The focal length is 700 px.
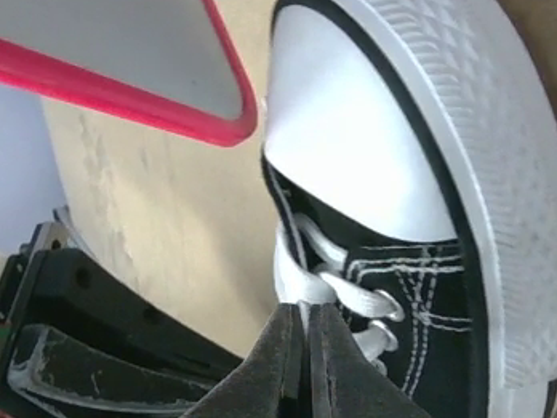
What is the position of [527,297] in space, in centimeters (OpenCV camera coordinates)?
(4.9, 1.7, 13.3)

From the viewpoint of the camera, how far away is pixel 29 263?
0.256 meters

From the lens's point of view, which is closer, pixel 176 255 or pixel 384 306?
pixel 384 306

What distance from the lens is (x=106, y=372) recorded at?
0.248m

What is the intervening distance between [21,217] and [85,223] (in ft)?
0.586

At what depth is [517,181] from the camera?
0.123 m

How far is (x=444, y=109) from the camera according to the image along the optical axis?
0.124m

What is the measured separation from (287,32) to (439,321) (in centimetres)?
7.1

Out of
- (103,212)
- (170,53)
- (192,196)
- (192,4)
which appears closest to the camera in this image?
(170,53)

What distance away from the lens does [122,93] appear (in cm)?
14.3

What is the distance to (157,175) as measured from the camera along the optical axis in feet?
1.379

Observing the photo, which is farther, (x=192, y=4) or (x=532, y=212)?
(x=192, y=4)

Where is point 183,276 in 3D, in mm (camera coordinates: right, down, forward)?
(-59, 42, 438)

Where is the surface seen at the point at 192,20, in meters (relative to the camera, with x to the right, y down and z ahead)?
(-0.023, -0.052, 0.196)

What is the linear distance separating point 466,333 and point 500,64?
0.188ft

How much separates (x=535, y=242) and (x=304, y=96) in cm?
5.9

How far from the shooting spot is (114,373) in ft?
0.818

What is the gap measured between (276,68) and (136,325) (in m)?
0.137

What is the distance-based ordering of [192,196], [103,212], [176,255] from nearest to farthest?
[192,196] → [176,255] → [103,212]

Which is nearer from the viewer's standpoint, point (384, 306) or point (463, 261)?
point (463, 261)

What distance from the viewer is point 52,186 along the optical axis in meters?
0.837

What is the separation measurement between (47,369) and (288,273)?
3.87 inches

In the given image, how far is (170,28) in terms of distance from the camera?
7.10 inches
